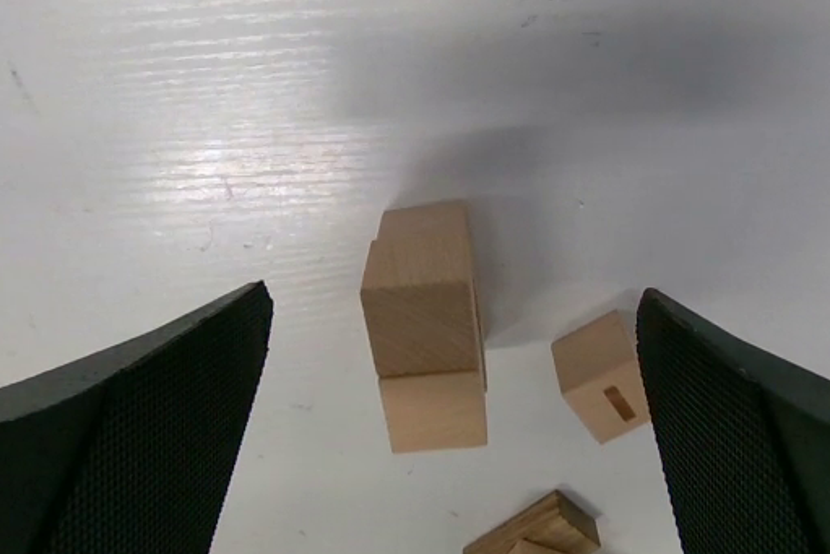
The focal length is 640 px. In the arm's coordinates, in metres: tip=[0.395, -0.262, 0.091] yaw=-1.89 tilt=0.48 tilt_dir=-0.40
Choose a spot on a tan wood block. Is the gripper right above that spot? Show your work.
Tan wood block: at (554, 523)
Spot straight below the gripper: (451, 182)
Gap right in the image ≈ 0.043 m
Gap up in the image ≈ -0.156 m
Image right, in the arm's axes = (cos(yaw), sin(yaw)) = (cos(-1.89), sin(-1.89)) = (-0.314, -0.949)
Image up, in the arm's axes = (-sin(yaw), cos(yaw)) = (0.949, -0.314)
Move = gap right × image right + gap up × image up = 0.043 × (-0.314, -0.949) + (-0.156) × (0.949, -0.314) = (-0.162, 0.008) m
Target = tip + move = (0.395, -0.262) + (-0.162, 0.008) = (0.233, -0.254) m
Distance to move = √((-0.162)² + 0.008²) = 0.162 m
Lined up (within 0.02 m)? 0.162 ≥ 0.02, so no
